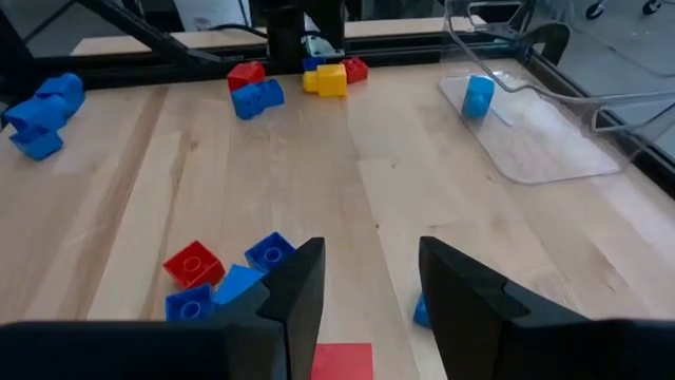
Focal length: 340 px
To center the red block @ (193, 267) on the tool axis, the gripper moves 5 in left and 4 in down.
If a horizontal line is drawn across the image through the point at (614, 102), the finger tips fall below it.
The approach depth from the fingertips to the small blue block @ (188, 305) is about 4 in.
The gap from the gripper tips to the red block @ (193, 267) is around 8 in.
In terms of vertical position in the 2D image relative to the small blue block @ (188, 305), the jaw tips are further up.
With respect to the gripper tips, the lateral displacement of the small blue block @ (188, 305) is 5 in left.
